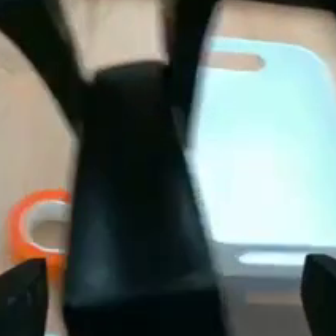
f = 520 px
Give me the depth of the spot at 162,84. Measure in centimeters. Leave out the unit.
18.3

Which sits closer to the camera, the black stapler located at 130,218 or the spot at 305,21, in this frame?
black stapler located at 130,218

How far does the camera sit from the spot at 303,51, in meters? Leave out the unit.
0.444

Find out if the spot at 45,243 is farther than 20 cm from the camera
yes

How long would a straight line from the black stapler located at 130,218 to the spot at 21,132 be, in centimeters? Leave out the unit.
34.3

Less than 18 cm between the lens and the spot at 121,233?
yes

